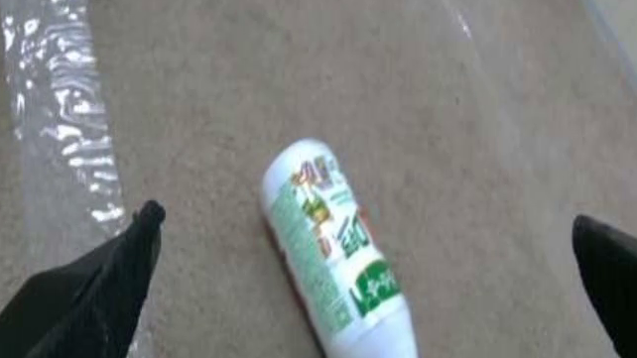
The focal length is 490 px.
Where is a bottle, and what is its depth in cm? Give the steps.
Position in the image: (343, 280)
Opposite edges: (308, 315), (395, 277)
Size in the image = sqrt((395 - 308)**2 + (315 - 277)**2) = 95 px
True size ~ 5.2 cm
Distance from the camera = focal length * true size / size in the image = 490 * 5.2 / 95 = 26.8 cm
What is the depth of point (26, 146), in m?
0.263
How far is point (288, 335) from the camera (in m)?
0.292
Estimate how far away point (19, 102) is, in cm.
27.1
